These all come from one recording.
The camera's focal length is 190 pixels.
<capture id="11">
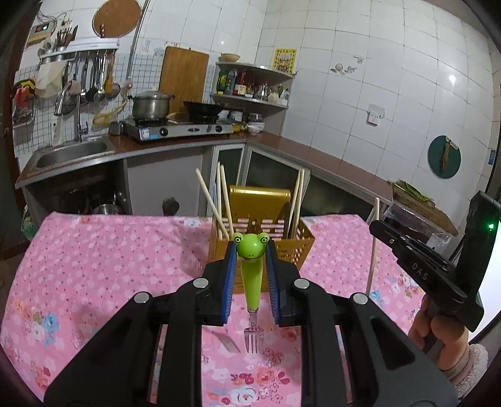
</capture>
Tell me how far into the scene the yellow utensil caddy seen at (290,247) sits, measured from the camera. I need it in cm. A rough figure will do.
28
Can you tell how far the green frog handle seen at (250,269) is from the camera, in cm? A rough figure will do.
12
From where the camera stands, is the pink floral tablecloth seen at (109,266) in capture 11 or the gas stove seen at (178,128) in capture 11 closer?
pink floral tablecloth
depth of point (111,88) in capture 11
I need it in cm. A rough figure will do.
86
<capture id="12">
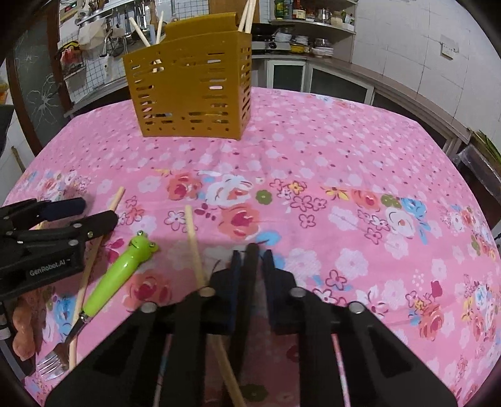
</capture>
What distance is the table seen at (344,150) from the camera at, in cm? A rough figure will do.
21
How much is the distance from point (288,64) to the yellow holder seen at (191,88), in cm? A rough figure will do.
117
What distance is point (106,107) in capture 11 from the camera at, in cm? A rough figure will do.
95
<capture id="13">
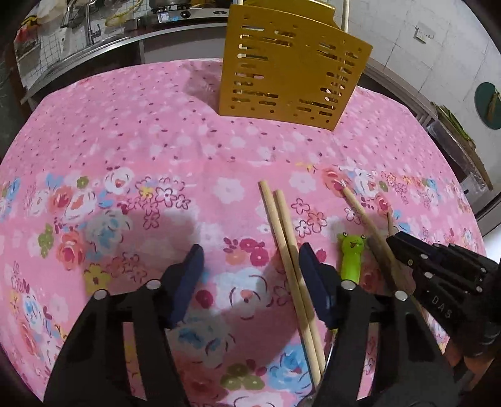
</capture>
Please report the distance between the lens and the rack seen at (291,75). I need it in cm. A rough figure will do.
17
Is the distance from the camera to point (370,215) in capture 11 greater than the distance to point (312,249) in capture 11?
yes
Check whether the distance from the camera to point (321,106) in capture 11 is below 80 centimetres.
no
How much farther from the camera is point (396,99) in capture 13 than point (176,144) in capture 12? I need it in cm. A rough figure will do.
48
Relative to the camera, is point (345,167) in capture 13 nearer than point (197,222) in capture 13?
no
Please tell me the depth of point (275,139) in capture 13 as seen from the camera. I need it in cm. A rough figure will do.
19
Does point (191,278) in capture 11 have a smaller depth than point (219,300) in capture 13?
no
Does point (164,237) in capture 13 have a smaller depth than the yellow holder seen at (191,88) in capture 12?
yes
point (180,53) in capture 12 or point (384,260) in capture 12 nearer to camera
point (384,260) in capture 12
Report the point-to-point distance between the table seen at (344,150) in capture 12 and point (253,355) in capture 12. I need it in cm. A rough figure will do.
23
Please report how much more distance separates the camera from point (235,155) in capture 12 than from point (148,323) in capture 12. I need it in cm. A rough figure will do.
14
